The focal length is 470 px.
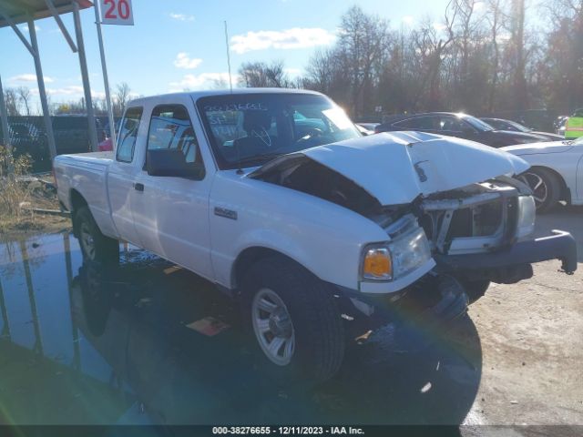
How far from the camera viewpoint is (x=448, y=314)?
2812mm

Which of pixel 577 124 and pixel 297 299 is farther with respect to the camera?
pixel 577 124

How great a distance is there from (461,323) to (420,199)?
1509mm

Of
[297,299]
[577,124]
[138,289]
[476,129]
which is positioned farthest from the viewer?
[577,124]

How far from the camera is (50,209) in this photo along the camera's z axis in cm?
968

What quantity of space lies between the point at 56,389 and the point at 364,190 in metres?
2.60

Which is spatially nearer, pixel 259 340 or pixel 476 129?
pixel 259 340

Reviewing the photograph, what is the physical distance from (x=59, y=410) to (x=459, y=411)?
102 inches

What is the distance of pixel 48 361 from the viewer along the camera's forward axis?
3.74 m

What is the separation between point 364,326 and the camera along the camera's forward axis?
2.96 metres

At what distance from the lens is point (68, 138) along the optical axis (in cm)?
1992

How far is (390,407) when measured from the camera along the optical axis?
300cm

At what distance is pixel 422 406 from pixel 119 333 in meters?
2.65

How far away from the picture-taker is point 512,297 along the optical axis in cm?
456

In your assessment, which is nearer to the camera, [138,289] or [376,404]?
[376,404]

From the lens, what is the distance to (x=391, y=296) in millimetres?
2768

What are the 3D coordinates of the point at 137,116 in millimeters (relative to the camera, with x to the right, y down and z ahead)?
(-1571, -1033, 4758)

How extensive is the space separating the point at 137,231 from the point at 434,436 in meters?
3.30

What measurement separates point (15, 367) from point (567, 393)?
13.2 feet

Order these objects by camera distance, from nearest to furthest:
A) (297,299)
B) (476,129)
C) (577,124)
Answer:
(297,299) → (476,129) → (577,124)

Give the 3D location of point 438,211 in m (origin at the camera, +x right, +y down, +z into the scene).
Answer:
(1.02, -0.05, 3.23)

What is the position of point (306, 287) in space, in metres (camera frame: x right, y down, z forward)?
(0.09, 0.43, 2.89)

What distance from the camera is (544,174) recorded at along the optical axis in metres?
7.40
